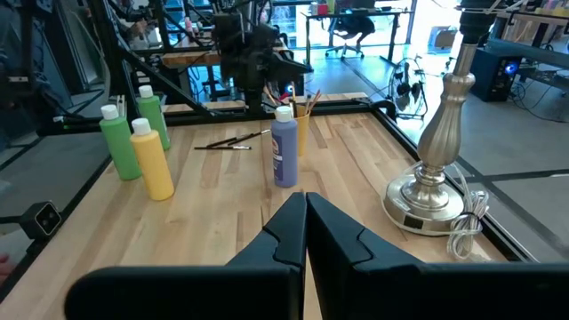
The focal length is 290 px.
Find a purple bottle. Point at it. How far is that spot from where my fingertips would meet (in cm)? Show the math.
Where the fingertips would meet: pixel (310, 208), depth ≈ 10.9 cm
Purple bottle: pixel (283, 125), depth ≈ 52.7 cm
Forward = object depth − fingertip depth = 52.7 − 10.9 = 41.8 cm
Right of the fingertips ≈ -1.0 cm
Down from the fingertips ≈ -8.0 cm
Distance = √(forward² + right² + down²) = √(41.8² + (-1.0)² + (-8.0)²) = 42.6 cm
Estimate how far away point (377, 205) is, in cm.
53.5
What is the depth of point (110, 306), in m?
0.04
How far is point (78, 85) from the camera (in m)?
3.76
